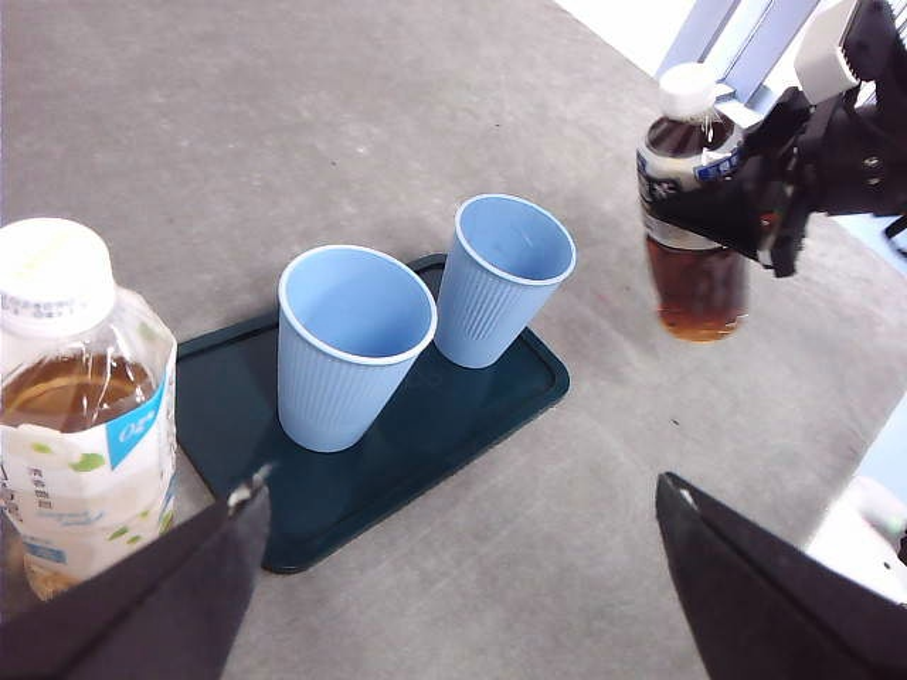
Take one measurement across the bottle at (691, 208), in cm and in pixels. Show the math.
Real size ≈ 20.1 cm
Edges: (685, 64), (697, 340)
Apparent size = sqrt((697 - 685)^2 + (340 - 64)^2) = 276 px
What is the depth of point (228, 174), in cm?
52.8
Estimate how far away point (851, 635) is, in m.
0.07
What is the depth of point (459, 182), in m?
0.63
